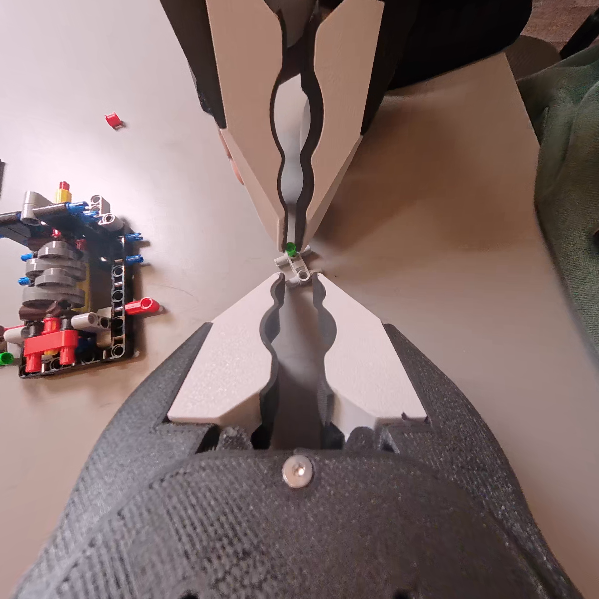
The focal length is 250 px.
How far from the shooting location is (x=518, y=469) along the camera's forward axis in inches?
5.16

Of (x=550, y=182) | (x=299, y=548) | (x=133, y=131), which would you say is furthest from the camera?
(x=133, y=131)

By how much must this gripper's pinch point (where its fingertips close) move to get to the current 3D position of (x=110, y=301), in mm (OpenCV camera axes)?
(-117, 16, 2)

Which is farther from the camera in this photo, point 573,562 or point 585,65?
point 585,65

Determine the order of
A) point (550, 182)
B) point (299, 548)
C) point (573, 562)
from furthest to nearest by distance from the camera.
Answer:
point (550, 182) > point (573, 562) > point (299, 548)

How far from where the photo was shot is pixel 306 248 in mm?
162

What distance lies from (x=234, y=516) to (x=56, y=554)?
3.0cm

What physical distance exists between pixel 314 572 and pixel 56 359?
16.6cm

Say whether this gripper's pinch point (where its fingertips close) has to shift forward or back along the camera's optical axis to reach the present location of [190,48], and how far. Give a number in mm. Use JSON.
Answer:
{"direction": "back", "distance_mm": 66}

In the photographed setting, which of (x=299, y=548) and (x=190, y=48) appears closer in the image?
(x=299, y=548)

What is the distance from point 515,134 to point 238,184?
21.0 centimetres

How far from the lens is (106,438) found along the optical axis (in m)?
0.059

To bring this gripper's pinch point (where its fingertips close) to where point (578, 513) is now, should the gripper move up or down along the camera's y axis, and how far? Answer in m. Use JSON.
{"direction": "down", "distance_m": 0.121}

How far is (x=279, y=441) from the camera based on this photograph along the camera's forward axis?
0.442 ft

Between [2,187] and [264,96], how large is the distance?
0.211 metres

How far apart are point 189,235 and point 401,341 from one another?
0.482ft

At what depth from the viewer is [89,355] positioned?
13.8 centimetres

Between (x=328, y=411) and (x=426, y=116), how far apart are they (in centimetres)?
22.9

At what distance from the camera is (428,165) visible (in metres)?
0.182

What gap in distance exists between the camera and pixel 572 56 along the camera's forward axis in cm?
21.8

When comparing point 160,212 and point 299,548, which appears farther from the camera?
point 160,212

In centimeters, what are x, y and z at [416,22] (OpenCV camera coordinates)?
(8.9, -21.1, 19.2)

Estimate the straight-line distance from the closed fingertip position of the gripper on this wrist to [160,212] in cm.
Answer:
10.7

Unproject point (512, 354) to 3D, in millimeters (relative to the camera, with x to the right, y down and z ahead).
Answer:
(124, 32, 147)

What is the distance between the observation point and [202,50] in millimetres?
88

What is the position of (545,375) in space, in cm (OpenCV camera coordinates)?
(14.0, 4.3, 14.4)

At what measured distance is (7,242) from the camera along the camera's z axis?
166 mm
